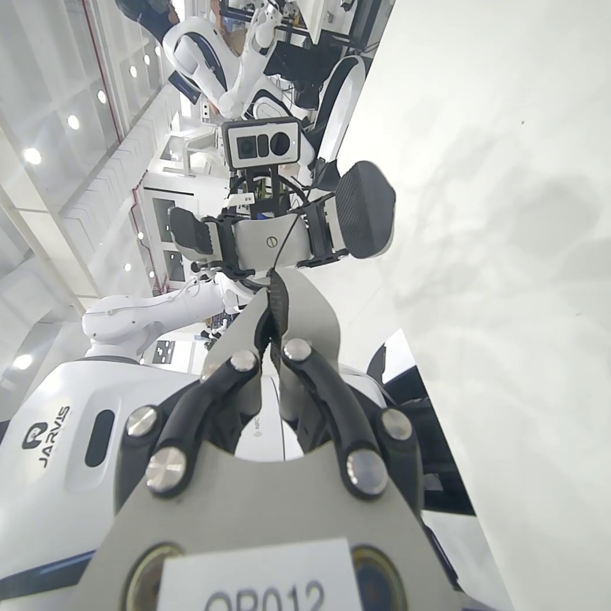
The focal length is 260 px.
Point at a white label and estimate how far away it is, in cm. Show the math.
Position in the image: (310, 575)
Edges: (162, 574), (354, 574)
Apparent span = 354 - 162 = 192 px
Physical span: about 3.4 cm
Distance = focal length * physical span / apparent span = 260 * 3.4 / 192 = 4.6 cm
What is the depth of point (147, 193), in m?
5.477
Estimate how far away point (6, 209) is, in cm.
325.2
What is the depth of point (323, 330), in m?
0.095
